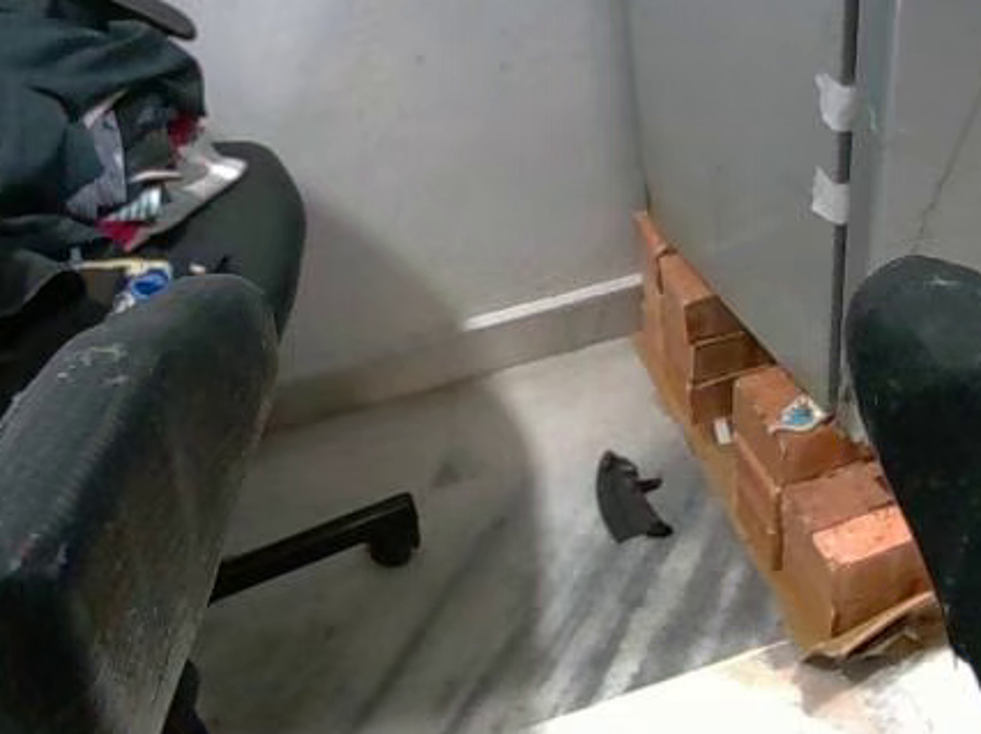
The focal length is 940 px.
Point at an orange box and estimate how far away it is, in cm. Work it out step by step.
Position in the image: (793, 459)
Endpoints: (737, 378), (823, 471)
Apparent size = sqrt((823 - 737)**2 + (471 - 378)**2) = 127 px
Physical size ~ 11.4 cm
Depth = focal length * physical size / apparent size = 940 * 11.4 / 127 = 84.4 cm
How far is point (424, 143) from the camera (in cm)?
104.0
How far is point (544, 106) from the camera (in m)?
1.05
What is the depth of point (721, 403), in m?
1.03
